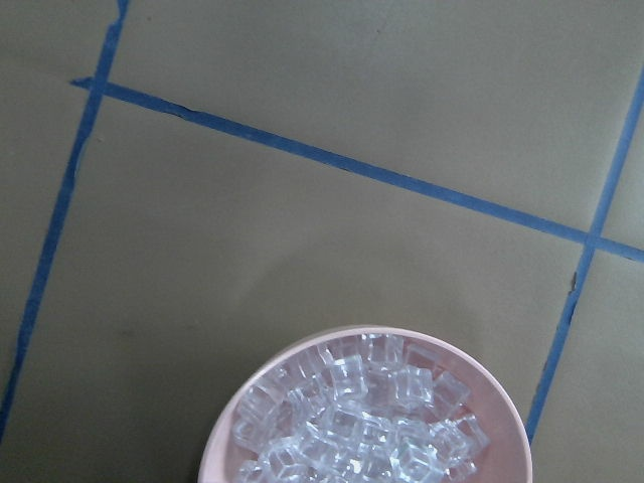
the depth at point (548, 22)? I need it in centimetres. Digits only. 37
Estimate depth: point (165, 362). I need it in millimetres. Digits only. 360
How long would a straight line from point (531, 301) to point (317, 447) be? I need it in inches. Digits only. 8
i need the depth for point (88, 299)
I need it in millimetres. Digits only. 351
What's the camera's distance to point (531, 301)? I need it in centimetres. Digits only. 38
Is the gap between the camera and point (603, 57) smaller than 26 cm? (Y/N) N
